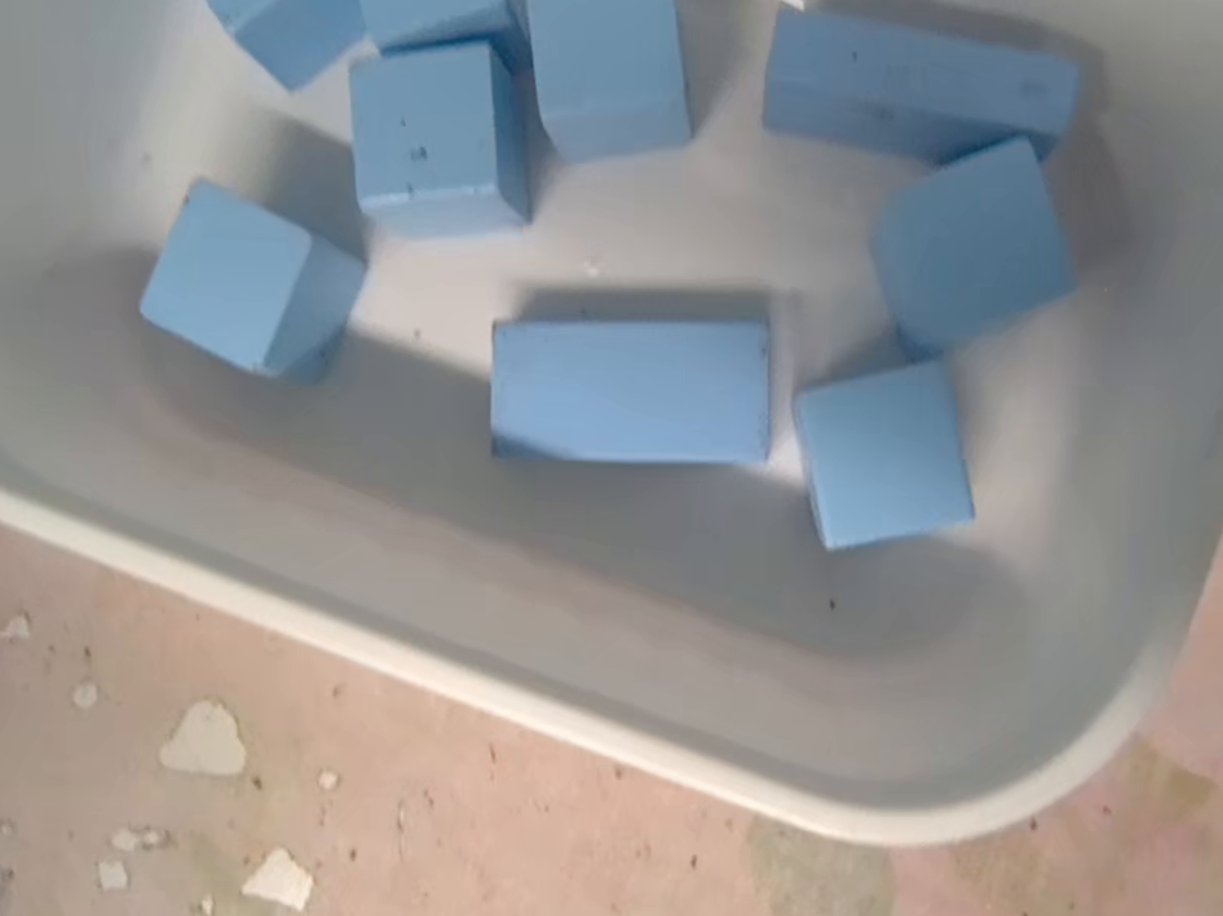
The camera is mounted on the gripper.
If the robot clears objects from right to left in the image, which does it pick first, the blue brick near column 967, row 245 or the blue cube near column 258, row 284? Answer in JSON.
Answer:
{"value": "the blue brick"}
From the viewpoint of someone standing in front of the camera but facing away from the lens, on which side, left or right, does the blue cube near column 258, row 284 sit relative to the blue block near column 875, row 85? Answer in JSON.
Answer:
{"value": "left"}
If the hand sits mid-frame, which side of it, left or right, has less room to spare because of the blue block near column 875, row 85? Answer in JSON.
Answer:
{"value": "right"}
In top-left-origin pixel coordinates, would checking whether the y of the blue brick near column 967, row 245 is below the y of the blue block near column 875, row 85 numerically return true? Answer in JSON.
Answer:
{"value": "no"}
